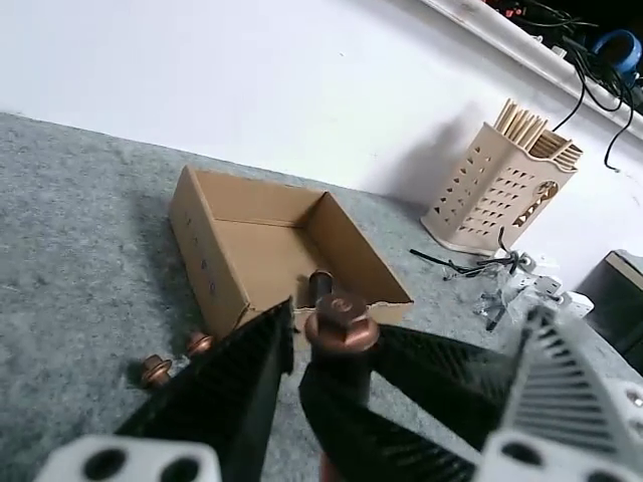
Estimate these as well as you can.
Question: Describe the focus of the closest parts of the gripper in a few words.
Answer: Blurry and out of focus.

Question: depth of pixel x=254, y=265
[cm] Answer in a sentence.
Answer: By my estimate, pixel x=254, y=265 is 39.0cm from the camera.

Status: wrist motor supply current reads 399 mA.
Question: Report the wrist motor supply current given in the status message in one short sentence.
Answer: The wrist motor supply current is 399 mA.

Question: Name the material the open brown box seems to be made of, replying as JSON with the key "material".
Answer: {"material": "cardboard"}

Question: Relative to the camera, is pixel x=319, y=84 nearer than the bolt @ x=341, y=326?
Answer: nope

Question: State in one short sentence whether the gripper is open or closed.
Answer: The gripper is closed around a bolt.

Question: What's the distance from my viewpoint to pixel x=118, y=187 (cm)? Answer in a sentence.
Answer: In this image, the depth of pixel x=118, y=187 is roughly 39.5cm.

